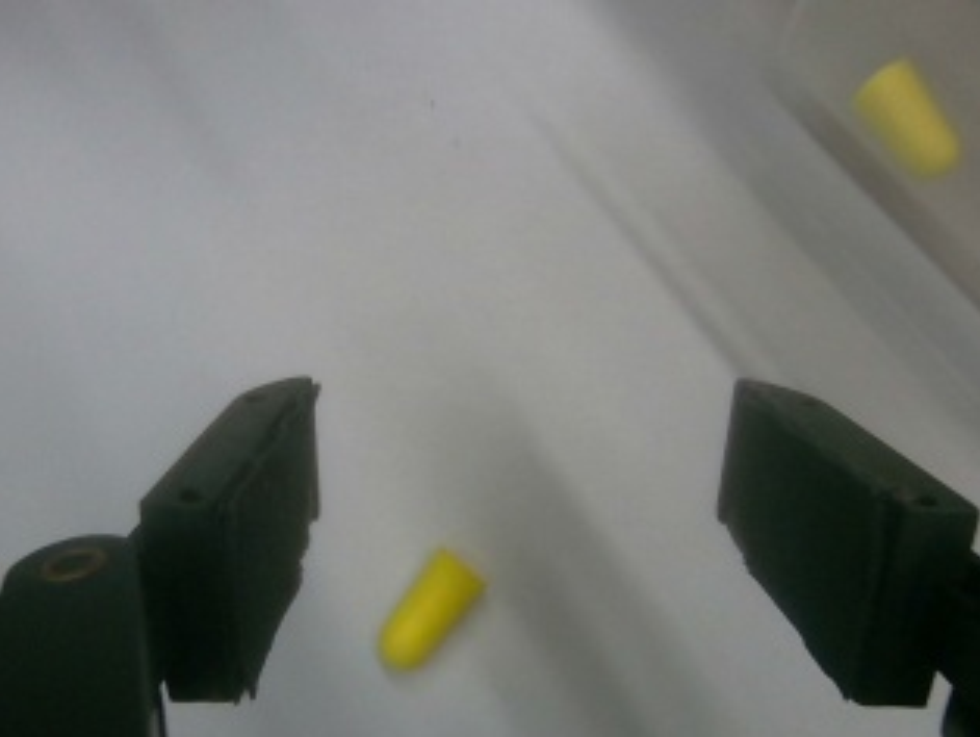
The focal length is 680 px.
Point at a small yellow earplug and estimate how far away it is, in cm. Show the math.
Position in the image: (441, 594)
Edges: (386, 664), (463, 566)
Apparent size = √((463 − 386)² + (664 − 566)²) = 125 px
Physical size ≈ 2.5 cm
Distance = focal length × physical size ÷ apparent size = 680 × 2.5 ÷ 125 = 13.6 cm
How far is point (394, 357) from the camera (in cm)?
16.1
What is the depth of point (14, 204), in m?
0.175
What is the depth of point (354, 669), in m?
0.141
